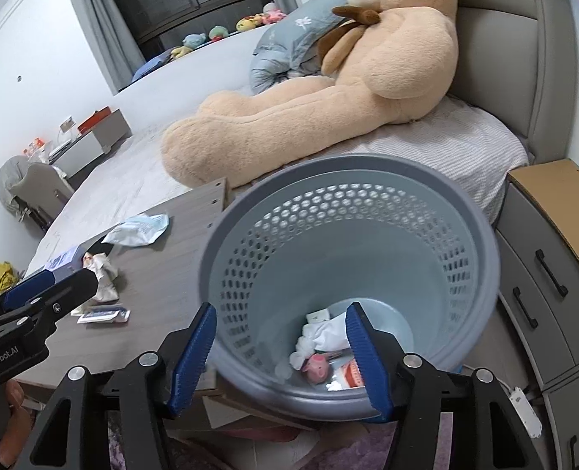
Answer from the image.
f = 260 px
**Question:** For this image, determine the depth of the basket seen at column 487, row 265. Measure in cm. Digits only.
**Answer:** 14.1

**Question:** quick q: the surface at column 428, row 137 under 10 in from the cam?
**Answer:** No.

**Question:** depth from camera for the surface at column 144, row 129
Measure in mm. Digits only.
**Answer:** 1606

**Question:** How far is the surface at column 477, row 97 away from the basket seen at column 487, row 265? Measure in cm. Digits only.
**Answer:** 76.7

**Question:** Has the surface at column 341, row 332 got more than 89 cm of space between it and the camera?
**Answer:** No.

